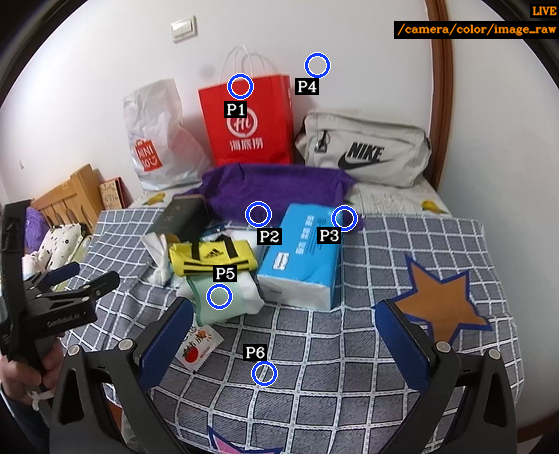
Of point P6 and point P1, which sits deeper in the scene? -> Point P1.
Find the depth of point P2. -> 39.3 centimeters.
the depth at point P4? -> 47.6 centimeters.
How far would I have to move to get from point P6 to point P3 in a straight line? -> 27.7 centimeters.
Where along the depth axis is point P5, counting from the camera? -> 22.8 centimeters.
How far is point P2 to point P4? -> 49.0 centimeters.
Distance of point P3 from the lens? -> 36.7 centimeters.
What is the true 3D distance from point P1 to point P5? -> 49.1 centimeters.
